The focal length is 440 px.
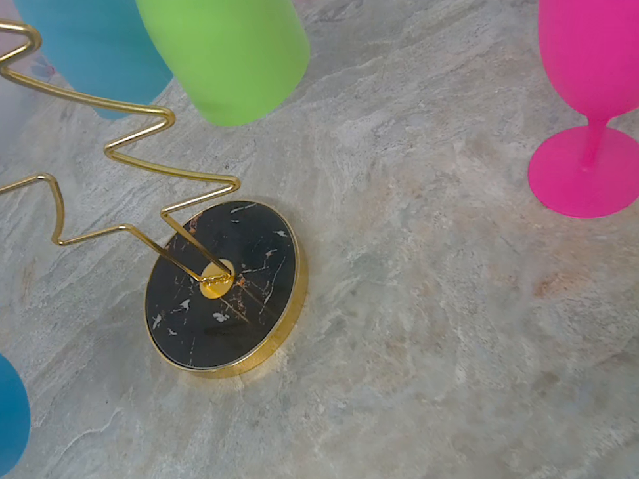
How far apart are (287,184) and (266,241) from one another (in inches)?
2.84

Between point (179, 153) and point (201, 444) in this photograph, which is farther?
point (179, 153)

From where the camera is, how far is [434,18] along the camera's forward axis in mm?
467

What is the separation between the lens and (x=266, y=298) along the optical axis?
35.5cm

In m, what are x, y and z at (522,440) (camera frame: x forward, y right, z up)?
(0.271, 0.125, -0.118)

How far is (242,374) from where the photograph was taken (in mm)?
353

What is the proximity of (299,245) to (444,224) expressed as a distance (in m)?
0.118

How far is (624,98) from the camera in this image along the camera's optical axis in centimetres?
24.5

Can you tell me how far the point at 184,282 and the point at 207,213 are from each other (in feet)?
0.222

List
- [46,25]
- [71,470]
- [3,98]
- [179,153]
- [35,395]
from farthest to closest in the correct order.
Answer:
[3,98], [179,153], [35,395], [71,470], [46,25]

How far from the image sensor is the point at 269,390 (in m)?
0.340

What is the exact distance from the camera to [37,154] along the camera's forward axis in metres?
0.610

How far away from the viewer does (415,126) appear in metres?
0.412

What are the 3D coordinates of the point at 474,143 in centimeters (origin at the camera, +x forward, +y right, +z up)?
(38.4, 12.7, 7.3)

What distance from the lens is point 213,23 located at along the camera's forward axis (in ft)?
0.744

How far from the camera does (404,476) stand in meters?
0.282

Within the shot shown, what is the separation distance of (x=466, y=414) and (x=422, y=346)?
52 mm

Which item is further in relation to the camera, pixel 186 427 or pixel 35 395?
pixel 35 395

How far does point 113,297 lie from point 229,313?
0.157 meters

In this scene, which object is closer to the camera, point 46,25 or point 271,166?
point 46,25

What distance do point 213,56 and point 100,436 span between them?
0.318m

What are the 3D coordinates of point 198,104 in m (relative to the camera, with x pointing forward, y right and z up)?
(0.270, -0.074, 0.075)

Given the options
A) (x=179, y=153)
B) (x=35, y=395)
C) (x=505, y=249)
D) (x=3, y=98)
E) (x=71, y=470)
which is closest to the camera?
(x=505, y=249)
